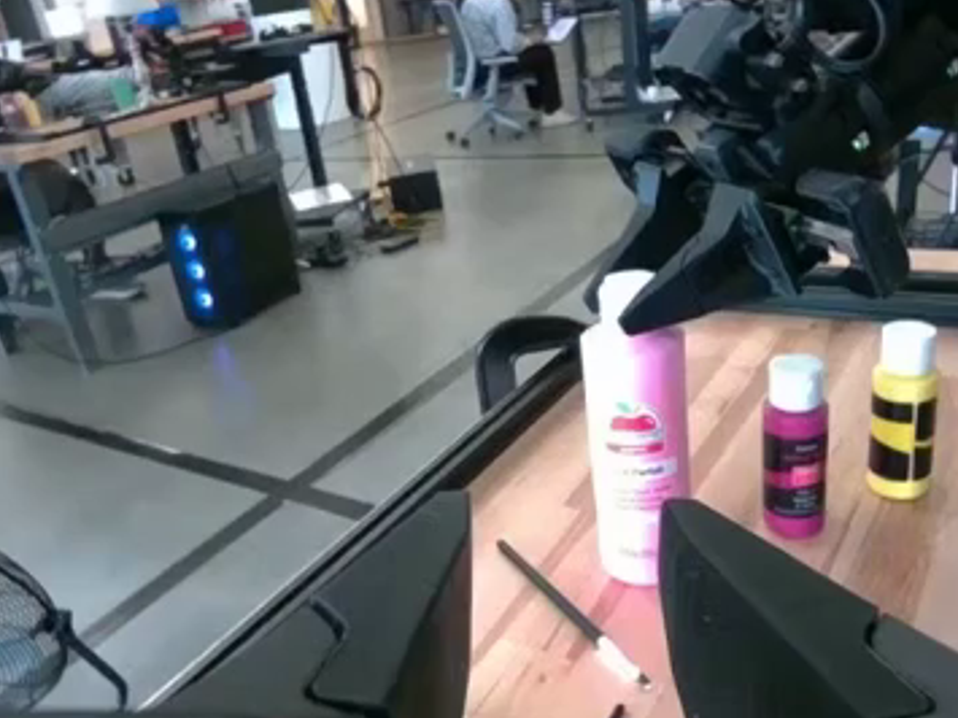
**What is the Euclidean distance from the gripper fingertips to the small magenta bottle at 797,417? Answer in a sentence.**
The distance from the fingertips to the small magenta bottle at 797,417 is 37.0 centimetres.

**does the tall pink squeeze bottle at 635,365 fall within 80 centimetres of gripper tips
(Y/N)**
Y

